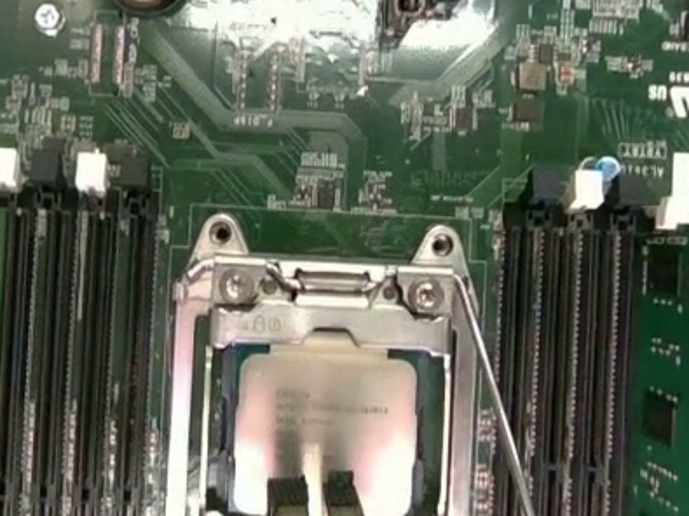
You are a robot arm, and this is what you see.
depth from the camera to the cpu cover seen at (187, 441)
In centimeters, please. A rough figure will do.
Roughly 17 centimeters
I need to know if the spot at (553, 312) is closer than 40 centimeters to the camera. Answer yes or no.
Yes
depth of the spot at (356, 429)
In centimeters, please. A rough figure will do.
Roughly 17 centimeters
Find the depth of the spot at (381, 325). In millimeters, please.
Roughly 170 millimeters
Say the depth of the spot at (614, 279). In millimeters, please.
Roughly 180 millimeters
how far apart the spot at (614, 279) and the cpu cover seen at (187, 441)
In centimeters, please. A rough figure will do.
Roughly 11 centimeters
